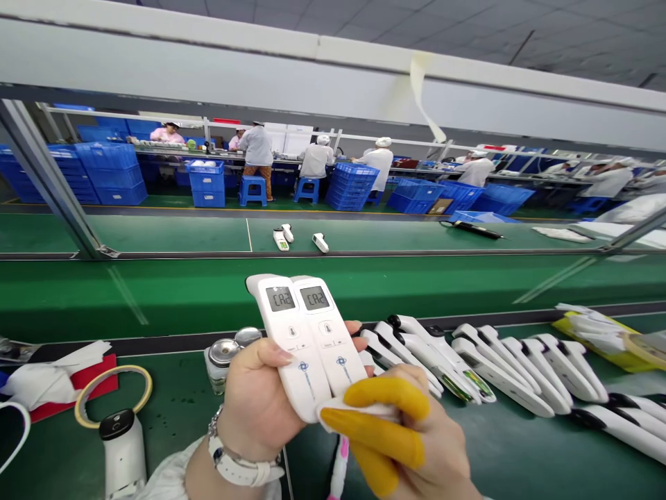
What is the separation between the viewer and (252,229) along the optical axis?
2.658ft

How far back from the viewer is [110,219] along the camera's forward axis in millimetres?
708

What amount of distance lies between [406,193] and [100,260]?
4051mm

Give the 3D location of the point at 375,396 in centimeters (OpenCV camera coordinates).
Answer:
(2.5, 12.5, 15.2)

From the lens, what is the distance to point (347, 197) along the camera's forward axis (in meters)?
3.377

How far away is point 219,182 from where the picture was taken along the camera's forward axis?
2.539 metres

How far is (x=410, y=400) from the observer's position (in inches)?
5.91

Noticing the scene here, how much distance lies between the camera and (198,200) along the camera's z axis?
7.995 feet

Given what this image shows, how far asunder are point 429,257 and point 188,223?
3.003 feet

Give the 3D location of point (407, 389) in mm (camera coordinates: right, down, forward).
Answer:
(45, 117, 154)

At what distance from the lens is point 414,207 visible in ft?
13.306

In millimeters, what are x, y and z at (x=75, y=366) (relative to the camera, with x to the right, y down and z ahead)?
(-390, 242, 238)

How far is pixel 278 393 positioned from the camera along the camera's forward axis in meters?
0.156

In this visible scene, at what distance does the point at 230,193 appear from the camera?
3178 millimetres

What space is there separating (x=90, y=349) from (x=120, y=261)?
37.9 centimetres
